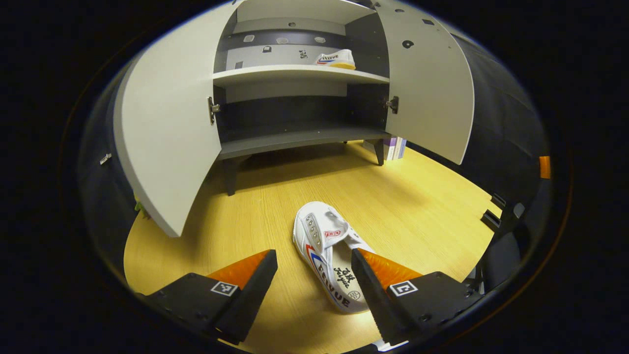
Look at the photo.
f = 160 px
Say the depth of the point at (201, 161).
186 millimetres

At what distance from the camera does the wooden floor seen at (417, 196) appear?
350 millimetres

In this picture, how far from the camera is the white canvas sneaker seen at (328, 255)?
175 millimetres

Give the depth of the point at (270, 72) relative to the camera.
251 millimetres

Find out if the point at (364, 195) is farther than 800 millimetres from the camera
no

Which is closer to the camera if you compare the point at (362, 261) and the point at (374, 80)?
the point at (362, 261)

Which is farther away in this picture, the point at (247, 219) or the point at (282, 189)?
the point at (282, 189)

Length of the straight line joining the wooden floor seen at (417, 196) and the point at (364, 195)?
155 millimetres

